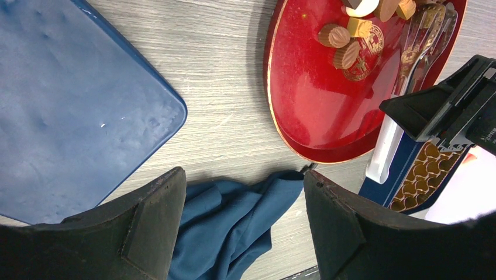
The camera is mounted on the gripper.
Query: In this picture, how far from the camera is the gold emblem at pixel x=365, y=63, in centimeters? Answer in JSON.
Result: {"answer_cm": 32.9}
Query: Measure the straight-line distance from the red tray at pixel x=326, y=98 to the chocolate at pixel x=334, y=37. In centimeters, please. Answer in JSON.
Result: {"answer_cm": 8.3}
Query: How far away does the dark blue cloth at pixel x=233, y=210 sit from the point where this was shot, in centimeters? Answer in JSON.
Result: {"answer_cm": 31.1}
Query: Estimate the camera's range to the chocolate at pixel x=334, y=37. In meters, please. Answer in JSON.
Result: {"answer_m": 0.270}
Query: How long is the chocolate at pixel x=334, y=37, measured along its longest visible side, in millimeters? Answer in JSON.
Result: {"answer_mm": 36}
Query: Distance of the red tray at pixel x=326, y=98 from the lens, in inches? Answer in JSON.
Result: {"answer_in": 13.0}
